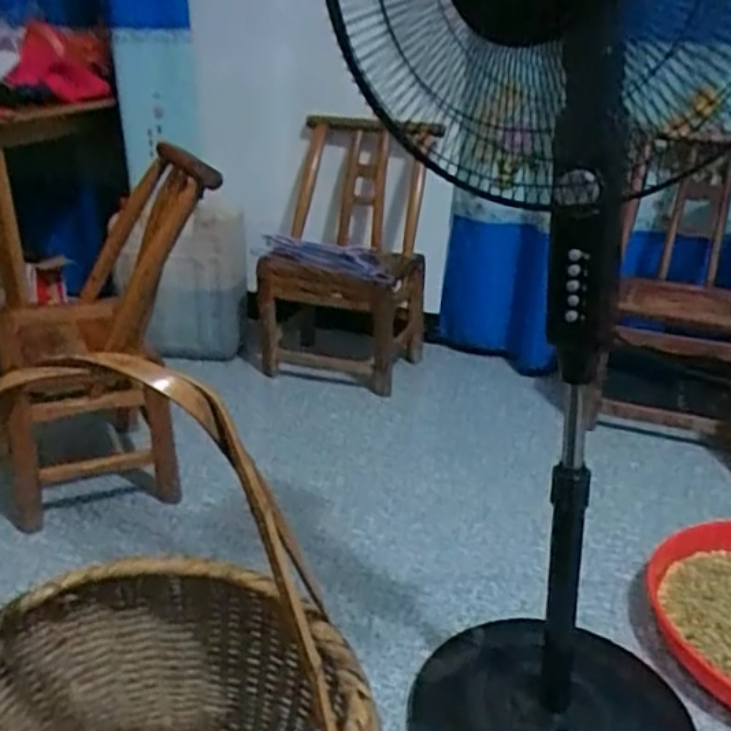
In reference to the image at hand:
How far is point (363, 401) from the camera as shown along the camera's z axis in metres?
1.768

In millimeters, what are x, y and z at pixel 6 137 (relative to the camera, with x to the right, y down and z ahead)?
(-691, -438, 1498)

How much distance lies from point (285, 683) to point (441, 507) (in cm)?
62.0

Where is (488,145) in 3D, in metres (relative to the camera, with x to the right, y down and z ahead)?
(0.104, -0.186, 0.660)

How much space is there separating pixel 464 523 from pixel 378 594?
9.67 inches

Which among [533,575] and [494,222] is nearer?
[533,575]

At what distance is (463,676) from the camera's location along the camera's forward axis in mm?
1162

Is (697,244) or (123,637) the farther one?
(697,244)

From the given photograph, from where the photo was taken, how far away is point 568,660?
1.143 metres

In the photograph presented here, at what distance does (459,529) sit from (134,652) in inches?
25.74

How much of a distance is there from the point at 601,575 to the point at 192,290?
1.081 metres

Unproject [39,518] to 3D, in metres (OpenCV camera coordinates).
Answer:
(-0.552, 0.258, 1.317)

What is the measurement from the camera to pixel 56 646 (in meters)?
0.823

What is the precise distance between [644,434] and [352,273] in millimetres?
712

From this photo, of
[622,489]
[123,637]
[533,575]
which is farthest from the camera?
[622,489]

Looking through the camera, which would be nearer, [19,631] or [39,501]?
[19,631]

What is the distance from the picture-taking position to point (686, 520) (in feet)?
4.585

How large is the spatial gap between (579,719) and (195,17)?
1.778 m

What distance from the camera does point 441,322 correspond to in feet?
6.627

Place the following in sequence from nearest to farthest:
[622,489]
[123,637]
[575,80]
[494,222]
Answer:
[575,80], [123,637], [622,489], [494,222]

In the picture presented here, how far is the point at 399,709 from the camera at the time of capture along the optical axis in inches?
39.75

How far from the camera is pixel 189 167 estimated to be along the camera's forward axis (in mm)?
1230

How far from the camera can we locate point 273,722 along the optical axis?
864mm
